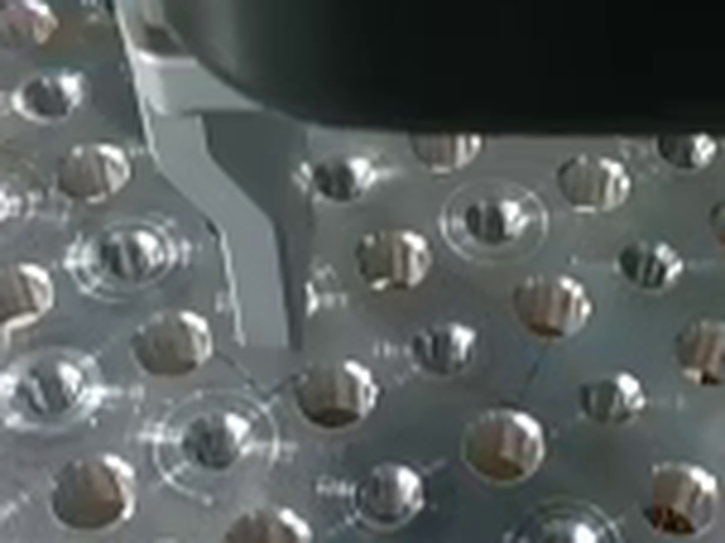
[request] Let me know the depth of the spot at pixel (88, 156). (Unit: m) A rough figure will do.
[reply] ~0.19 meters
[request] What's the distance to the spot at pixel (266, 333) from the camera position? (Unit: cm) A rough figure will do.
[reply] ~17 centimeters
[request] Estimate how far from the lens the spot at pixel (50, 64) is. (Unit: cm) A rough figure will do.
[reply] ~20 centimeters
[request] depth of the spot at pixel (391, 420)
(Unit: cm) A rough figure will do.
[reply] ~17 centimeters
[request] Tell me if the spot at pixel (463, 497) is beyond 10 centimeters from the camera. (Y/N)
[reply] Y
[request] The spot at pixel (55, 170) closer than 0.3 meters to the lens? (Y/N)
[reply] Y
